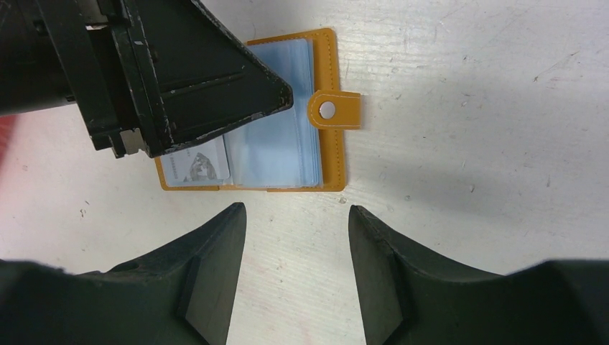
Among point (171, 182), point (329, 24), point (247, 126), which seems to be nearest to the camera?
point (329, 24)

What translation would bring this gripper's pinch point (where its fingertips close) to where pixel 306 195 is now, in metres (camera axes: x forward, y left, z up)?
(0.078, -0.006, 0.001)

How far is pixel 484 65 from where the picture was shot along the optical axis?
17.1 centimetres

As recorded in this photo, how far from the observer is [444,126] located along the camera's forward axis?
186 mm

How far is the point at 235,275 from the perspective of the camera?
124 mm

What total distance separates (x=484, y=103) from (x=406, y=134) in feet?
0.149

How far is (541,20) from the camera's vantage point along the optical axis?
0.158 metres

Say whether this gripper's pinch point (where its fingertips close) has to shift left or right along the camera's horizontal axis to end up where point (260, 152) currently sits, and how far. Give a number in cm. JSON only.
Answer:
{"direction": "left", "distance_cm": 2.6}

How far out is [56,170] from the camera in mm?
310

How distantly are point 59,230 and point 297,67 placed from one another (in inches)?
12.70

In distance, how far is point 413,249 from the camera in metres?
0.089

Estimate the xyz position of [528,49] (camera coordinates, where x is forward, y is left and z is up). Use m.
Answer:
(0.163, -0.120, 0.065)

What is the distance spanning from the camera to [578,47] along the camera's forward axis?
0.514ft

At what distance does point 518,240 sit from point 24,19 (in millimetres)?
255

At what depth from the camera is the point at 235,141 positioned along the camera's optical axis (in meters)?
0.224

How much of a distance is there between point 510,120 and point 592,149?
43 millimetres

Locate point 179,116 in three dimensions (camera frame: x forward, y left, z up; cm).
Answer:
(13.9, 5.5, 2.5)

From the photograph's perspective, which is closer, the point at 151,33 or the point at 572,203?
the point at 151,33

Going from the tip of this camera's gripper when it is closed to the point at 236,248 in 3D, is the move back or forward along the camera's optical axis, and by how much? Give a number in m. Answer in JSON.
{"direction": "back", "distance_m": 0.024}

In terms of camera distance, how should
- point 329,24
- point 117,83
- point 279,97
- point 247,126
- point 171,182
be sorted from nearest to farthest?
point 117,83, point 279,97, point 329,24, point 247,126, point 171,182

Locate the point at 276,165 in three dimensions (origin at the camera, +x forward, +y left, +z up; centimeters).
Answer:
(21.2, 1.8, 0.4)

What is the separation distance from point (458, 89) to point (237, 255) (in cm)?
15.1

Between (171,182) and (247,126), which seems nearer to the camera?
(247,126)

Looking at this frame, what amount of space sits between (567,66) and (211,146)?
22.1cm

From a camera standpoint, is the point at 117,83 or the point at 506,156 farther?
the point at 506,156

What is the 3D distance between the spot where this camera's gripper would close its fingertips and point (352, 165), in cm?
7.5

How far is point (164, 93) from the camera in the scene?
0.438 ft
